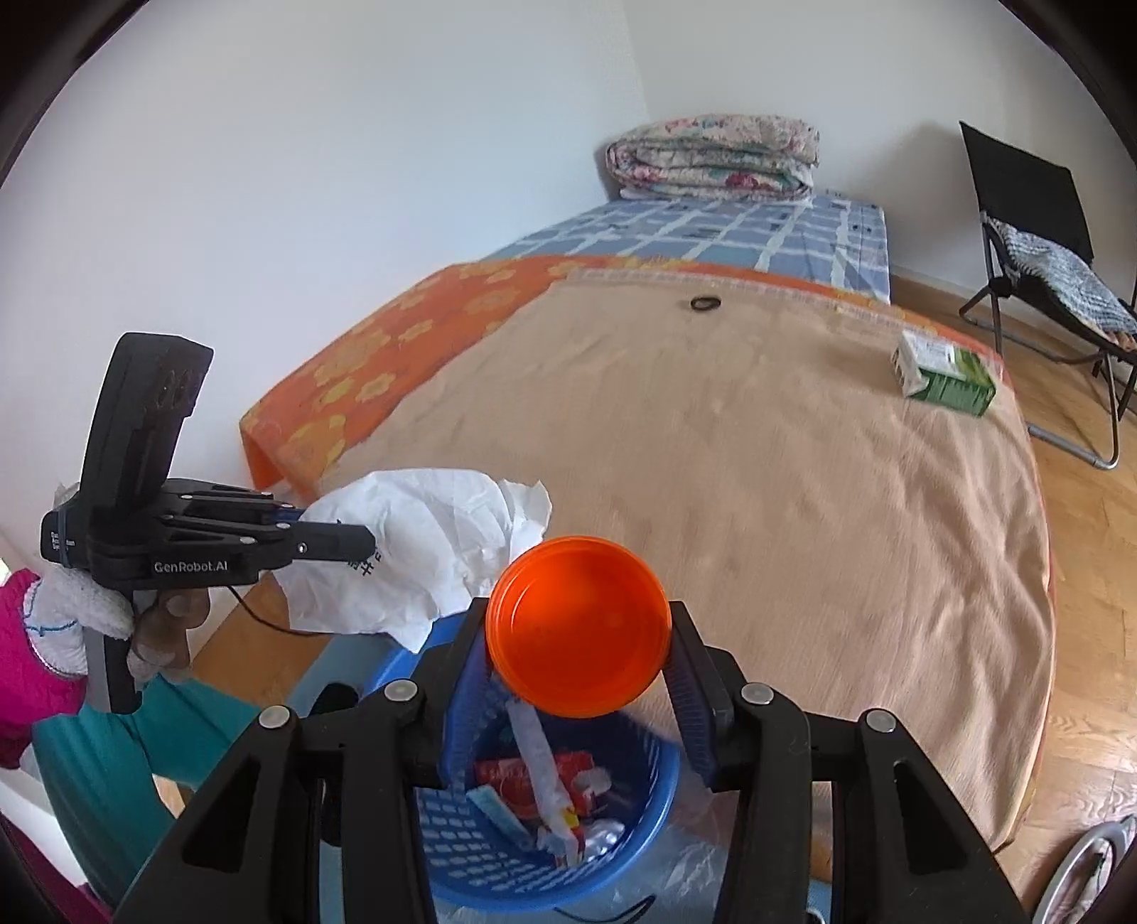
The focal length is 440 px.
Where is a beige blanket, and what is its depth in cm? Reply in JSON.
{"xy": [854, 537], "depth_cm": 25.3}
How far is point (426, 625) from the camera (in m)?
0.21
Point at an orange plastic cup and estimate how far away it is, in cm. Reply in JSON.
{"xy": [578, 617], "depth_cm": 11.1}
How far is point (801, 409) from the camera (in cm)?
34.3
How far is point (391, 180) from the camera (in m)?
0.78
